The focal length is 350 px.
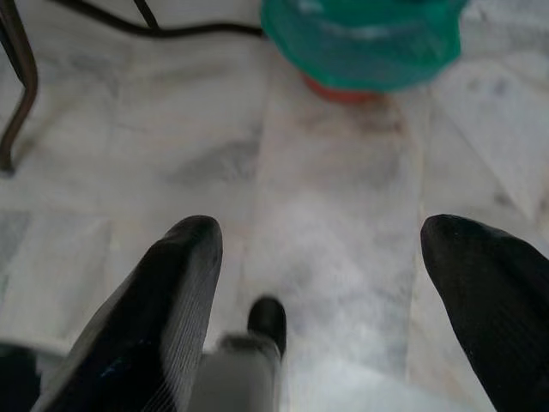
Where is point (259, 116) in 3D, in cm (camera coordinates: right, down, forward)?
(-3.2, -18.0, 70.5)

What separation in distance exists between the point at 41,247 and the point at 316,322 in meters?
0.565

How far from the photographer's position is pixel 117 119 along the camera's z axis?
0.756 metres

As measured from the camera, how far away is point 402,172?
2.156ft

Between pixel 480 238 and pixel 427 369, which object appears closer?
pixel 480 238

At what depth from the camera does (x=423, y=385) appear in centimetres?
58.6

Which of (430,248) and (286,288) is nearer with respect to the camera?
(430,248)

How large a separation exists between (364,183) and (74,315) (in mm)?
613

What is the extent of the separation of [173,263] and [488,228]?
0.074m

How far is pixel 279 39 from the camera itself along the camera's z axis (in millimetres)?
509

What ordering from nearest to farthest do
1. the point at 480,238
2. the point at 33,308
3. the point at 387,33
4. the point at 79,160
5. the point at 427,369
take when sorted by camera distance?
1. the point at 480,238
2. the point at 387,33
3. the point at 427,369
4. the point at 33,308
5. the point at 79,160

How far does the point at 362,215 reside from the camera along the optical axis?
0.648m

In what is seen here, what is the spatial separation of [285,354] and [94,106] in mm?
665

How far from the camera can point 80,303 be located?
666 millimetres

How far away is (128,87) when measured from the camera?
77.2 cm

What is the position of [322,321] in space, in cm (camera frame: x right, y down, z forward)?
(8.5, 20.9, 62.0)

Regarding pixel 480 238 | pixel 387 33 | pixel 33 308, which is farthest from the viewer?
pixel 33 308

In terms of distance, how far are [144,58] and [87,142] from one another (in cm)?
22.8

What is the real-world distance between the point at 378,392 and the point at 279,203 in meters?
0.372

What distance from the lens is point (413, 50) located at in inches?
16.90

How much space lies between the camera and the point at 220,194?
67.8cm

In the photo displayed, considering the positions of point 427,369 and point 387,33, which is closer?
point 387,33

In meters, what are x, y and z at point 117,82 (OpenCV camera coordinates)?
(-0.358, -0.276, 0.778)
